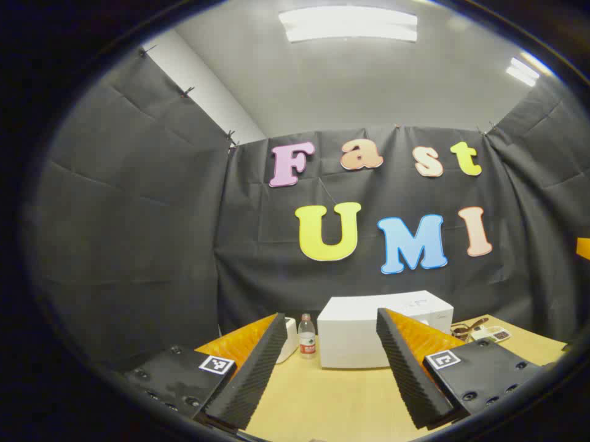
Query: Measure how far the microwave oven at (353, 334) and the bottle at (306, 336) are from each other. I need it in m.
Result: 0.212 m.
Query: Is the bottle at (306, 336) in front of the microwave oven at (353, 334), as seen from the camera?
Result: Nope.
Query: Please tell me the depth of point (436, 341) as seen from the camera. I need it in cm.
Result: 7.0 cm.
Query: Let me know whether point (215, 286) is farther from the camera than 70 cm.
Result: Yep.
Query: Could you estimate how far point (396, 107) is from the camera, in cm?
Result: 184.1 cm.
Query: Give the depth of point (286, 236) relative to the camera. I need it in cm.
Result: 102.9 cm.
